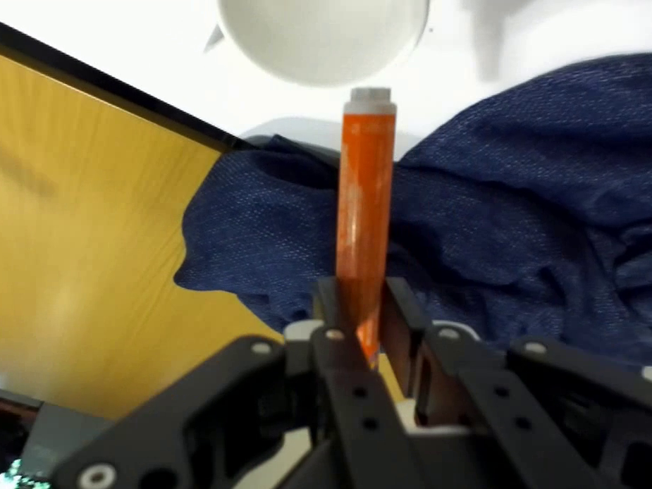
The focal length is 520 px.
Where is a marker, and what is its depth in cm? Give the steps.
Pixel: (366, 197)
Edges: (336, 225), (388, 228)
Apparent size = sqrt((388 - 336)^2 + (228 - 225)^2) = 52 px
True size ≈ 1.6 cm
Depth = focal length * true size / apparent size = 520 * 1.6 / 52 = 16.0 cm
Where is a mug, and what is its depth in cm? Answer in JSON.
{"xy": [325, 39], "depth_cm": 26.1}
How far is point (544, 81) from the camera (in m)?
0.322
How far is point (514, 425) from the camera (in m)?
0.088
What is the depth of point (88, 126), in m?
0.478
